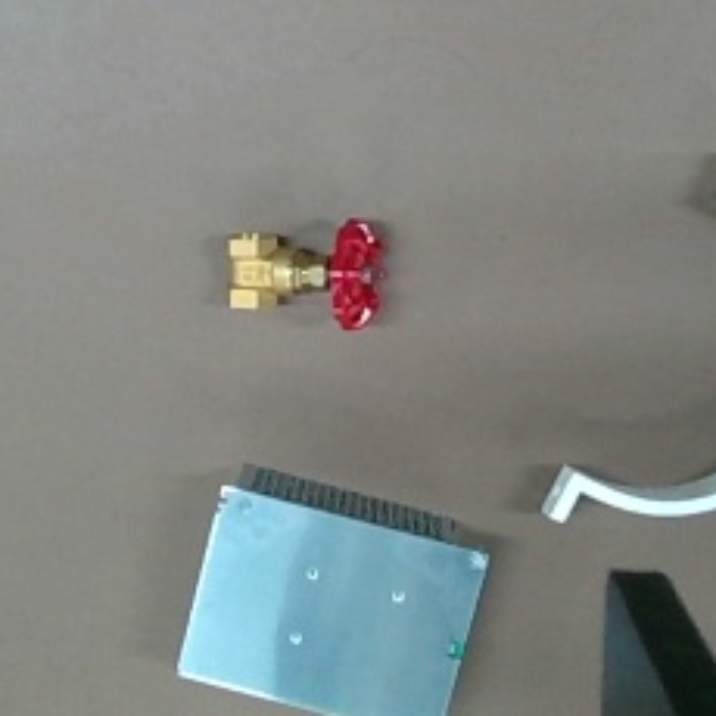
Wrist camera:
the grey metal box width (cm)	13
